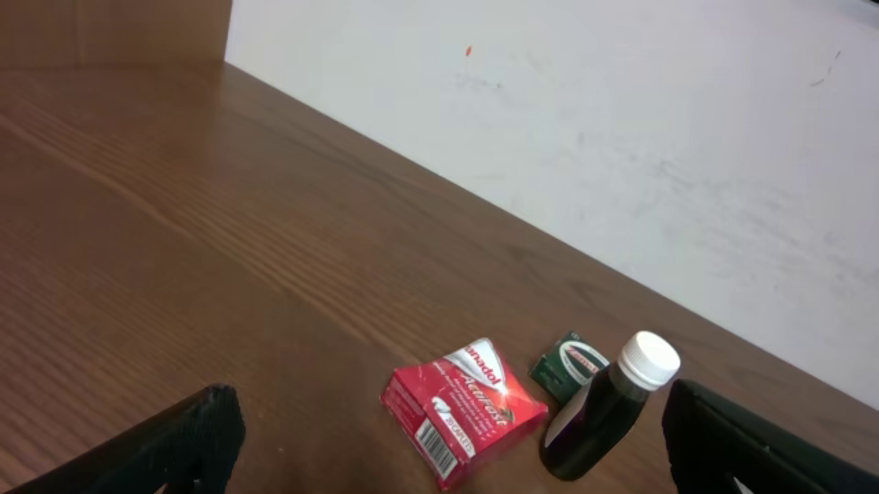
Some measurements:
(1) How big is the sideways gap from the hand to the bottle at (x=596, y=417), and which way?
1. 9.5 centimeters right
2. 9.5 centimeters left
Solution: 1. 9.5 centimeters right
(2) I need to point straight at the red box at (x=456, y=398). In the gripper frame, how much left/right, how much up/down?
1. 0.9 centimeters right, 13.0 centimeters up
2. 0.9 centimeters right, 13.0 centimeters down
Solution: 2. 0.9 centimeters right, 13.0 centimeters down
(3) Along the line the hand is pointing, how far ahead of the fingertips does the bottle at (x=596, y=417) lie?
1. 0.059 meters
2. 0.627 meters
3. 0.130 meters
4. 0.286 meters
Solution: 3. 0.130 meters
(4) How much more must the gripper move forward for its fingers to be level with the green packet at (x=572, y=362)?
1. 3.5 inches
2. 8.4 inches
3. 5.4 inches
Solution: 2. 8.4 inches
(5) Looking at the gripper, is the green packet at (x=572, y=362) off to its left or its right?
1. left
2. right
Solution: 2. right
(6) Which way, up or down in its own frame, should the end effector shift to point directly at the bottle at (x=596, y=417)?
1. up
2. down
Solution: 2. down
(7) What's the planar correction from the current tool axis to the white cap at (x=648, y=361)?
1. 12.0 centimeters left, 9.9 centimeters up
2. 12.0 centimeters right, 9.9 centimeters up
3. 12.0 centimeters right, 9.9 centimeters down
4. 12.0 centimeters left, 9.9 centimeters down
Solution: 3. 12.0 centimeters right, 9.9 centimeters down
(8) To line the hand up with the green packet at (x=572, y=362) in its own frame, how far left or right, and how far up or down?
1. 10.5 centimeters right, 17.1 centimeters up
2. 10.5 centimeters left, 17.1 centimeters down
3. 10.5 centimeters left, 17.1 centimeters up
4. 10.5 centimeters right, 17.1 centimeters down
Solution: 4. 10.5 centimeters right, 17.1 centimeters down
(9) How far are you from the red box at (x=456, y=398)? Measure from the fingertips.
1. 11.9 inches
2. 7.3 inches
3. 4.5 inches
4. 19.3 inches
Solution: 2. 7.3 inches
